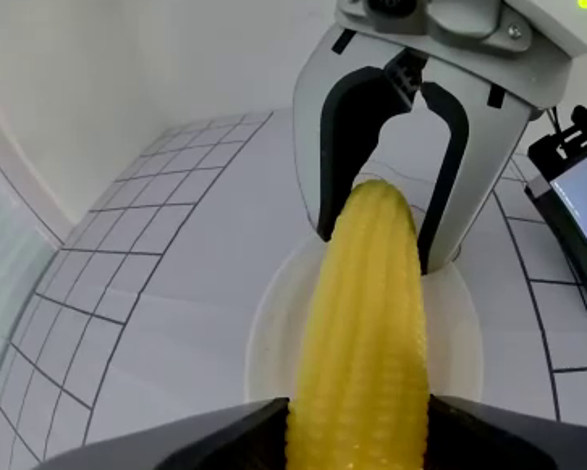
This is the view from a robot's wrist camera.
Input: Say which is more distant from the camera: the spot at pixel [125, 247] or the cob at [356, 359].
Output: The spot at pixel [125, 247]
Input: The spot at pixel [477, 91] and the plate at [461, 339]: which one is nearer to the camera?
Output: The spot at pixel [477, 91]
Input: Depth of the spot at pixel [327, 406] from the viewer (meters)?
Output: ~0.061 m
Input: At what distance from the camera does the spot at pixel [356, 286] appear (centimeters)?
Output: ~8.9 cm
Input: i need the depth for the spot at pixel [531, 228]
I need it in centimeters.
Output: ~15.4 cm
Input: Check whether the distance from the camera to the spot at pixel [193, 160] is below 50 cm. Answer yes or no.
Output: Yes
